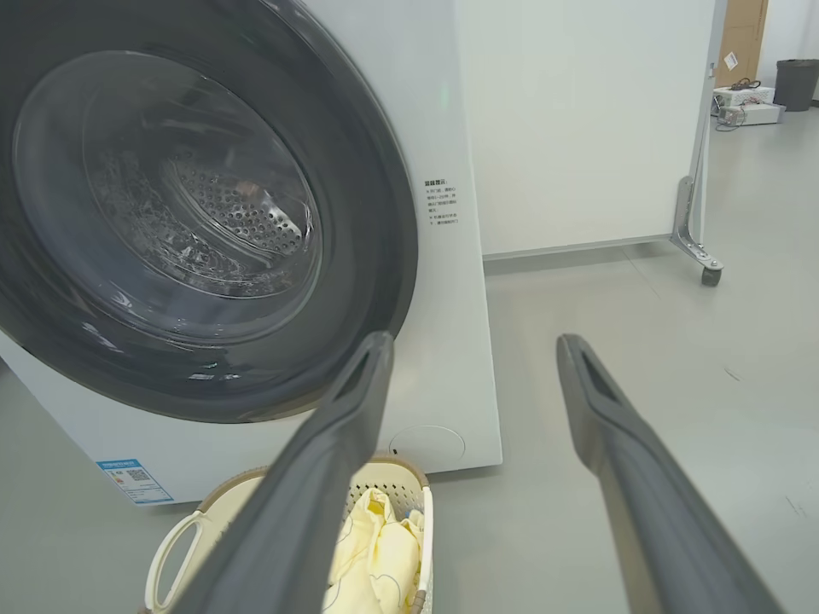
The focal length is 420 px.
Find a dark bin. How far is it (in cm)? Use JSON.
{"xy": [797, 71], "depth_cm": 237.9}
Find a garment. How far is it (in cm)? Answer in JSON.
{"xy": [380, 542], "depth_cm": 49.4}
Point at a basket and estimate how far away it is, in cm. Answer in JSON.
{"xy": [387, 474], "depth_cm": 54.4}
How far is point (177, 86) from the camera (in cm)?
36.5
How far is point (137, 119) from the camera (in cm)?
39.0
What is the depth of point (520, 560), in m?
0.559
